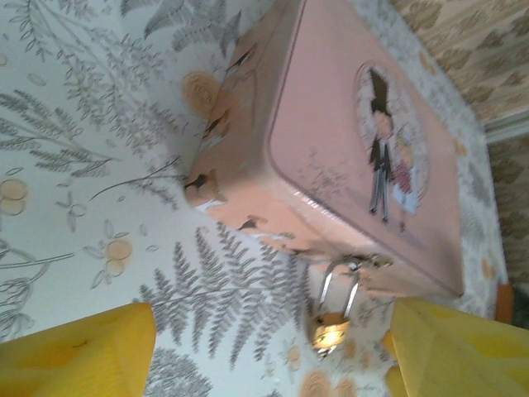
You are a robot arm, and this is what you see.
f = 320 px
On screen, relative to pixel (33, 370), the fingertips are higher.
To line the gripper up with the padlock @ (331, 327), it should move 0.047 metres right and 0.124 metres down.
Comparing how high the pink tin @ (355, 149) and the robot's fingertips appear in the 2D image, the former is higher.
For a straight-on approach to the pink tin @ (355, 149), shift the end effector 0.054 metres right and 0.010 metres up.
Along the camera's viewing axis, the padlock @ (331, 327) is 0.246 metres out.
